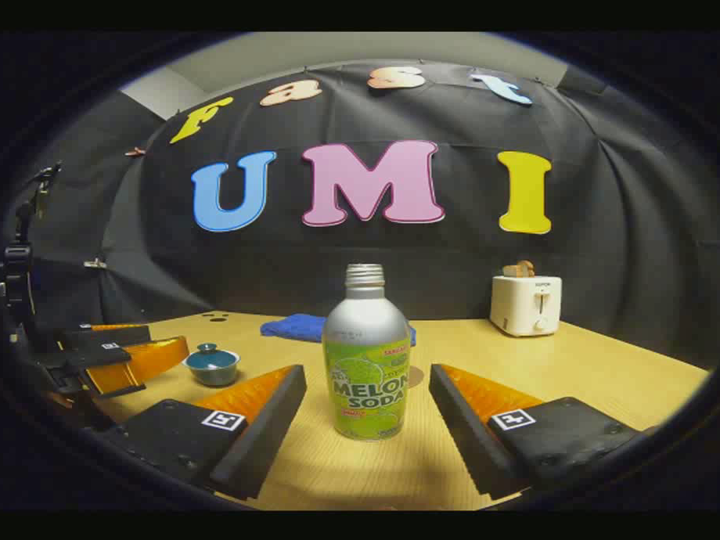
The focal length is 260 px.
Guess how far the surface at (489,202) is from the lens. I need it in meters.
Depth: 0.595 meters.

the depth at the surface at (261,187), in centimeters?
It's about 66.1 centimeters away.

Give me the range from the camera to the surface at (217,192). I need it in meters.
Roughly 0.665 meters.

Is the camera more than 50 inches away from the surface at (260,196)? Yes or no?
no

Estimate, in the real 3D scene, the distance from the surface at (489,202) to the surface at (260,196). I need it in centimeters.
About 65.2 centimeters.

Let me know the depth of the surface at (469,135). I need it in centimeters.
58.8 centimeters or so.

